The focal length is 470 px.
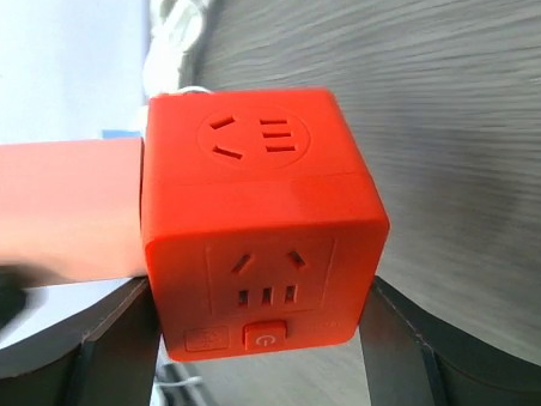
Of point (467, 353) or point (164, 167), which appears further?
point (164, 167)

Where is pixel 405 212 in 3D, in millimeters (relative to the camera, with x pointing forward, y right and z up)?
(176, 50, -4)

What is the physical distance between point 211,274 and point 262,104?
0.173 ft

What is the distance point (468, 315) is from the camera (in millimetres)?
149

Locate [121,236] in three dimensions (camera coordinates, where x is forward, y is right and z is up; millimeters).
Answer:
(118, -38, -9)

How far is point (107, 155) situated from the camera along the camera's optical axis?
0.13 meters

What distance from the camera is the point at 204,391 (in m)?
0.42

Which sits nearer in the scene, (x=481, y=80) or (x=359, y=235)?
(x=359, y=235)

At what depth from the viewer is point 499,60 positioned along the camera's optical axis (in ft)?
0.46

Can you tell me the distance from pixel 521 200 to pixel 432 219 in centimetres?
3.5

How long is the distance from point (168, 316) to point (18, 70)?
0.56 meters

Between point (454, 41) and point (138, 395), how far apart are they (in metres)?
0.14

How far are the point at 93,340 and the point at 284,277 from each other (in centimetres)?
4.7

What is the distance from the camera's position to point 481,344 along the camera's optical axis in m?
0.09

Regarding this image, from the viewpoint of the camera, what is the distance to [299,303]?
0.12 metres

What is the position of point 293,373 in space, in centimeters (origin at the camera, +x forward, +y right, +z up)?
(25.8, 1.3, -9.6)

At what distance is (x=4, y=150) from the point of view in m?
0.13

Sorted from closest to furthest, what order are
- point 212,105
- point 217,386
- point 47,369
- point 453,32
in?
1. point 47,369
2. point 212,105
3. point 453,32
4. point 217,386

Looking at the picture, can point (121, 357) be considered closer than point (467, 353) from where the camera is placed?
No

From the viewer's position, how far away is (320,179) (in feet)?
0.38

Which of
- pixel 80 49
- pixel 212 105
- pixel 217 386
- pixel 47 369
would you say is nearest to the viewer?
pixel 47 369

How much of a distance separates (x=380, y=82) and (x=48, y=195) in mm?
129

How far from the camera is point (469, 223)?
0.488 ft
